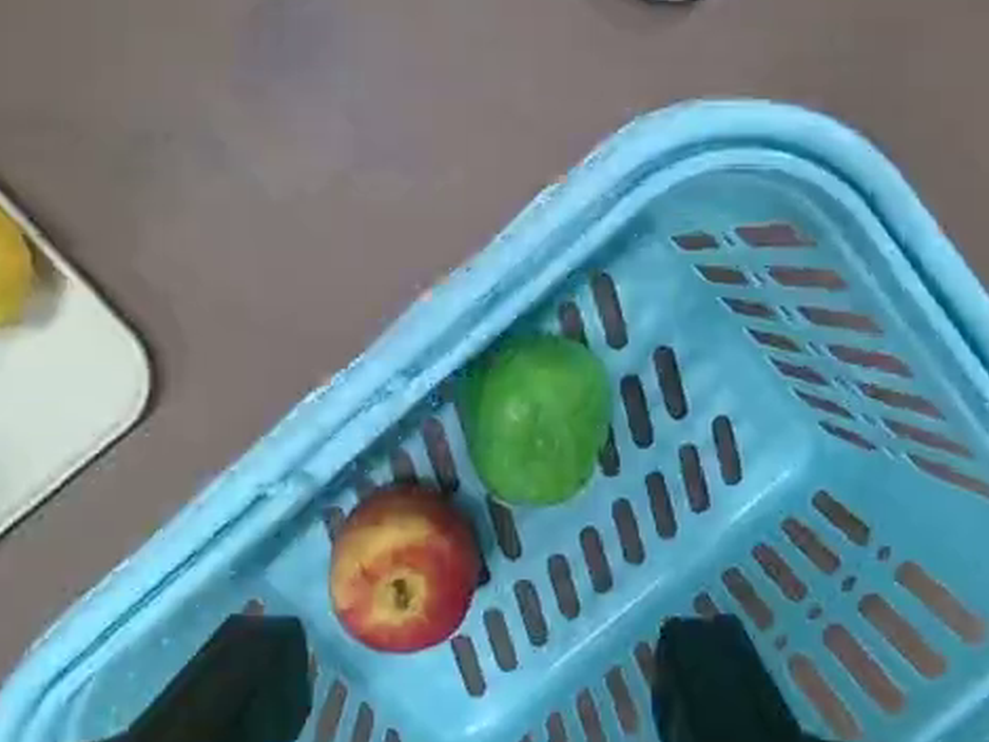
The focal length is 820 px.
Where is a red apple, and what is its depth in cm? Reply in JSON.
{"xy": [405, 568], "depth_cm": 35.0}
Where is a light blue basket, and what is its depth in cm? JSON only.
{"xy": [922, 275], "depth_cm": 22.6}
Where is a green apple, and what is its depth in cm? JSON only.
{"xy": [538, 416], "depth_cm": 33.2}
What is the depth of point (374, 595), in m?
0.350
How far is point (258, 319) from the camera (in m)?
0.383
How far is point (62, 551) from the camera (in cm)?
39.6
